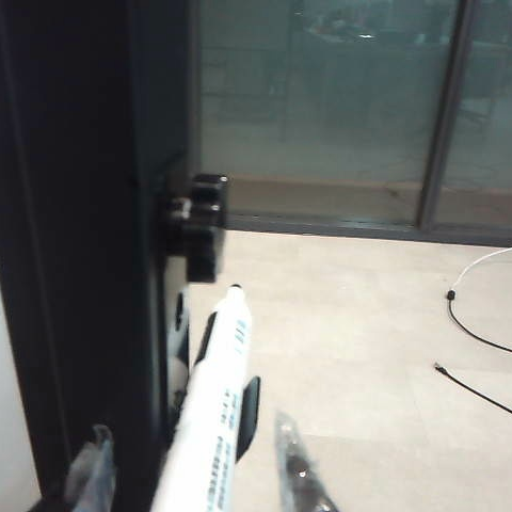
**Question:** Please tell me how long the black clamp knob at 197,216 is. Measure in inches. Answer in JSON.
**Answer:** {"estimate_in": 0.8}

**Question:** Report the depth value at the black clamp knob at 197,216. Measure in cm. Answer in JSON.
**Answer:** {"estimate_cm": 8.8}

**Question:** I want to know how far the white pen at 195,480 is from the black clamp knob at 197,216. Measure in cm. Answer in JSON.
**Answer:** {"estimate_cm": 5.0}

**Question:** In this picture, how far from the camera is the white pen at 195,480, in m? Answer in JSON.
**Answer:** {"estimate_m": 0.093}

